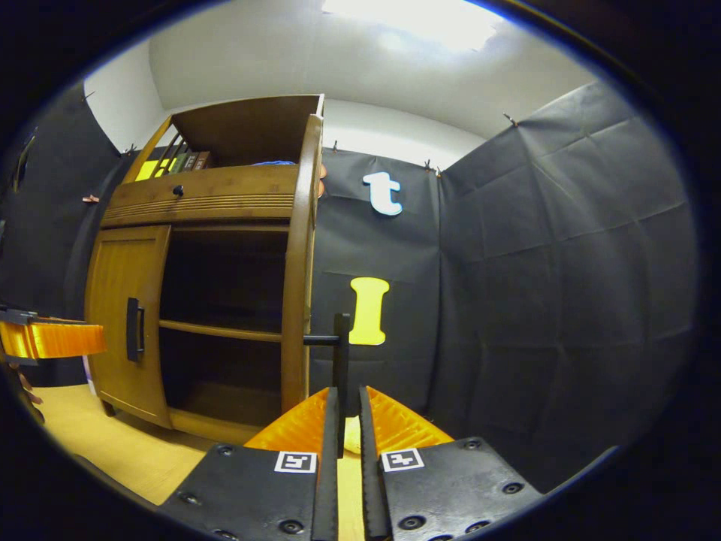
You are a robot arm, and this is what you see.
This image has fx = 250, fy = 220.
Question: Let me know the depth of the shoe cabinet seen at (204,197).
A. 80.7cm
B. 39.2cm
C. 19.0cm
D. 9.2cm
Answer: B.

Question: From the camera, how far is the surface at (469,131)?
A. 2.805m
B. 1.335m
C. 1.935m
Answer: C.

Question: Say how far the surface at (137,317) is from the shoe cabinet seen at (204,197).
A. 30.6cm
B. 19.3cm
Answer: A.

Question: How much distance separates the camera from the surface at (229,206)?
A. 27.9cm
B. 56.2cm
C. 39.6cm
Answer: C.

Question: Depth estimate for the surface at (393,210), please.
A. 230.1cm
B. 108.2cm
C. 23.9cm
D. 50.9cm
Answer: B.

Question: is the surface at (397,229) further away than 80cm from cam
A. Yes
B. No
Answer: A.

